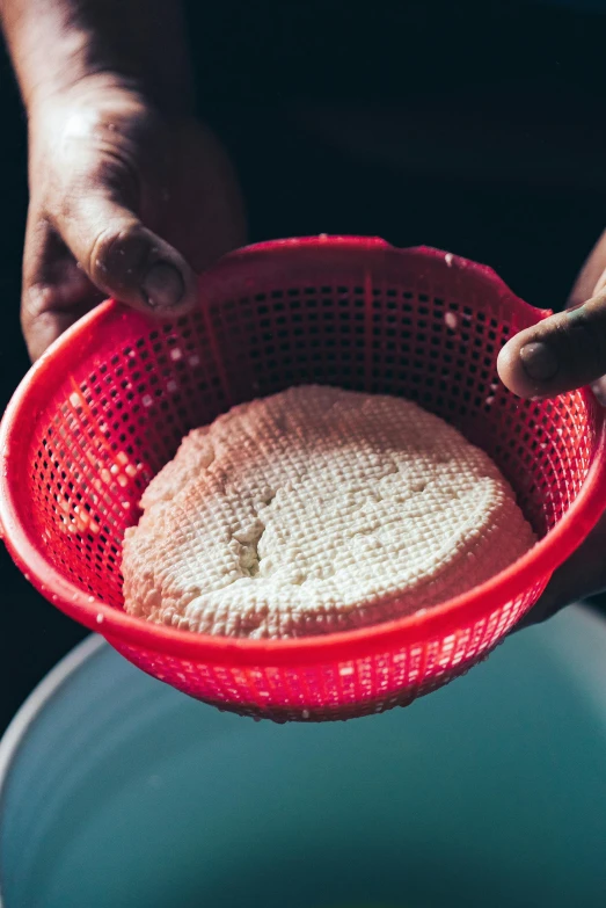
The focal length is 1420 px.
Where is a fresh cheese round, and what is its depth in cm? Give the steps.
Pixel: (318, 518)
Opposite edges: (126, 546), (512, 494)
Apparent size = sqrt((512 - 126)**2 + (546 - 494)**2) = 389 px
True size ~ 12.8 cm
Depth = focal length * true size / apparent size = 1420 * 12.8 / 389 = 46.7 cm
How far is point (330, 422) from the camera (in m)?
0.51
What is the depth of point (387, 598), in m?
0.43
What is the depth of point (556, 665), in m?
0.53
